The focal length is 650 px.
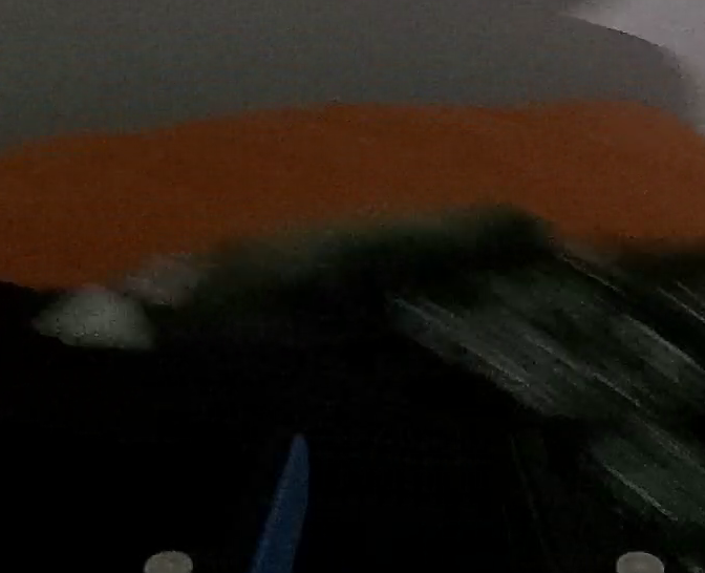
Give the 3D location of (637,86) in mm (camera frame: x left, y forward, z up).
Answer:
(-254, 524, 180)

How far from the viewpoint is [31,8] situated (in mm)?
382

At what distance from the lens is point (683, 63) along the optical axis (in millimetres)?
496

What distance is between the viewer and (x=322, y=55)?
1.534ft

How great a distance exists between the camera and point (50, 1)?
38.0 centimetres

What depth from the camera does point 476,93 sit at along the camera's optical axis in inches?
20.64

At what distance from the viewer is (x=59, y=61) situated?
1.416 feet

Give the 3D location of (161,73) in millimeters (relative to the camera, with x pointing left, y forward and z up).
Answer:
(148, 462, 160)

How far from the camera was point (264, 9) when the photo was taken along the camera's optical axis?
0.421 m

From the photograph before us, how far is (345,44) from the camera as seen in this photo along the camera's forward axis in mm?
460

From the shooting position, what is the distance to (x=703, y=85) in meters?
0.524

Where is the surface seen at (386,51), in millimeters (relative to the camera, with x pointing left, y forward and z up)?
(-24, 471, 178)
